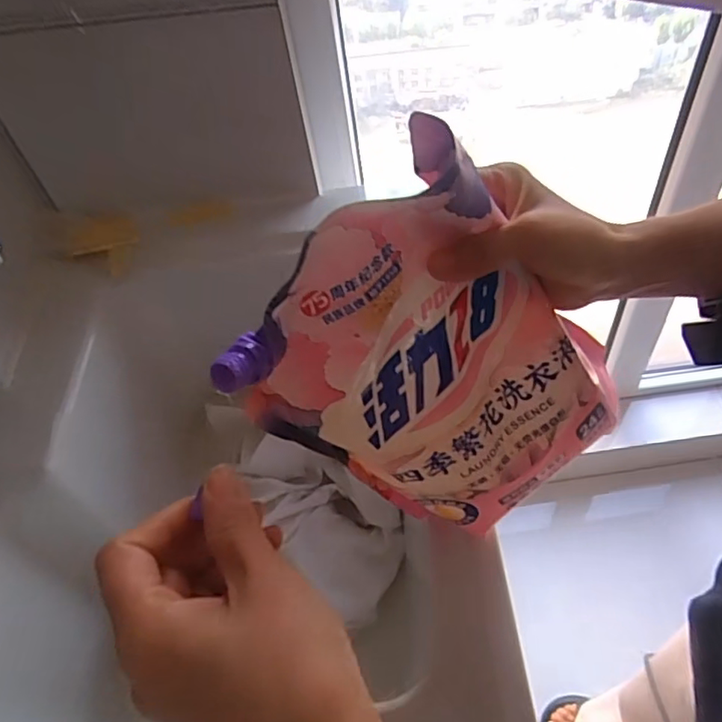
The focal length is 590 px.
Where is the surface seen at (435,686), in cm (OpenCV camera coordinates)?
(5.1, 21.0, 39.7)

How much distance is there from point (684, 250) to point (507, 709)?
30.0 cm

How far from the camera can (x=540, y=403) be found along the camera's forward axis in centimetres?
35.5

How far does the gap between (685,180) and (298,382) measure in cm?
81.0

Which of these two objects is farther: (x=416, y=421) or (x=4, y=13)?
(x=4, y=13)

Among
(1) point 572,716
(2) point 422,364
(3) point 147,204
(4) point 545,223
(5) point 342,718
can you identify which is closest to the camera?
(5) point 342,718

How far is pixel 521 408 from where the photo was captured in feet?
1.185

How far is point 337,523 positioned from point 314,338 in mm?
392

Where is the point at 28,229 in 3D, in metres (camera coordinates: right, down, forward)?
(-0.341, -0.140, 0.649)

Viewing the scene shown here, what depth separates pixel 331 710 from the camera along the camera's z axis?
0.195 m

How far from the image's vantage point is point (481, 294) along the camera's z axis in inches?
12.82

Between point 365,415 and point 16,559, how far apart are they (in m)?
0.384

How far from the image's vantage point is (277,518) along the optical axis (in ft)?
2.135

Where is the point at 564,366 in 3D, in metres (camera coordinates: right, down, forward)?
(0.124, 0.002, 0.346)

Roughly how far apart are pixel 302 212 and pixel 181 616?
57.2 cm

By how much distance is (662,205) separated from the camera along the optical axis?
89.6 centimetres

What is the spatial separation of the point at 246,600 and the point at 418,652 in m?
0.440

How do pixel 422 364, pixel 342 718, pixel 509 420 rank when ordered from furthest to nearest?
pixel 509 420 → pixel 422 364 → pixel 342 718

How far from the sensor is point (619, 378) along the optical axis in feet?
4.330

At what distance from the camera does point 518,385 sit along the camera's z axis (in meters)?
0.355

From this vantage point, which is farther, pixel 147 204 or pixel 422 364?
pixel 147 204

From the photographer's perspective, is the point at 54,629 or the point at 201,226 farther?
the point at 201,226

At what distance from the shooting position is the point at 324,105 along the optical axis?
78.8cm
